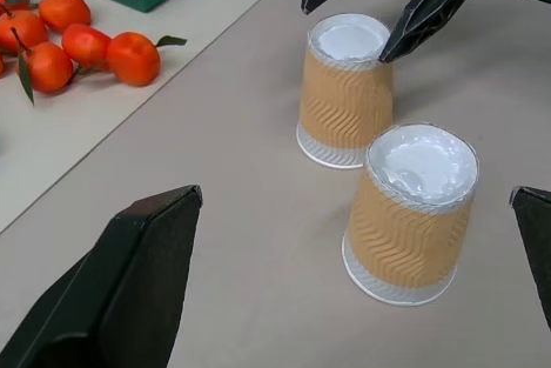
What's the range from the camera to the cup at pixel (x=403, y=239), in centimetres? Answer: 22.2 cm or so.
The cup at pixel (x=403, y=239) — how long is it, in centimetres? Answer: I'd guess 10.0 cm.
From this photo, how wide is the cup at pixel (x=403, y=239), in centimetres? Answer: I'd put it at 5.7 cm.
